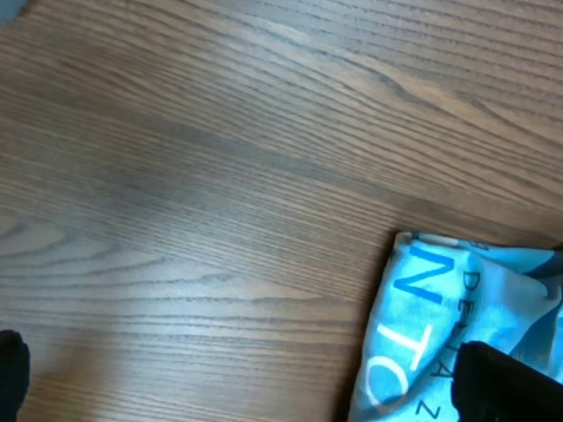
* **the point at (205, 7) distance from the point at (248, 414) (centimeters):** 30.3
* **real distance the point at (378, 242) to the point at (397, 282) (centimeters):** 3.2
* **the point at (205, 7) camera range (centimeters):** 24.8
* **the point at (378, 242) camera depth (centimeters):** 32.5
